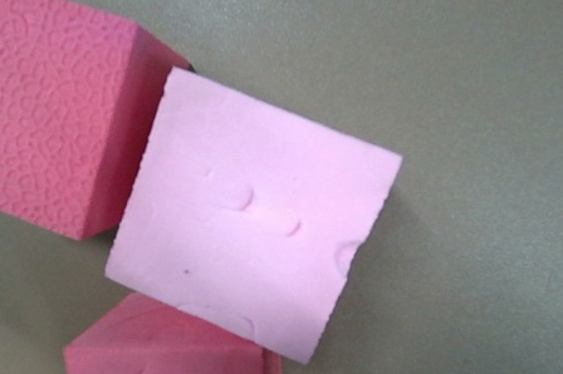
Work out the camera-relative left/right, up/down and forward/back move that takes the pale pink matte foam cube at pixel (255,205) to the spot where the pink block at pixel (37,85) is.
left: 6 centimetres, up: 3 centimetres, forward: 0 centimetres
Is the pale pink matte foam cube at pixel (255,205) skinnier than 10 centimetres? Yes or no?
yes
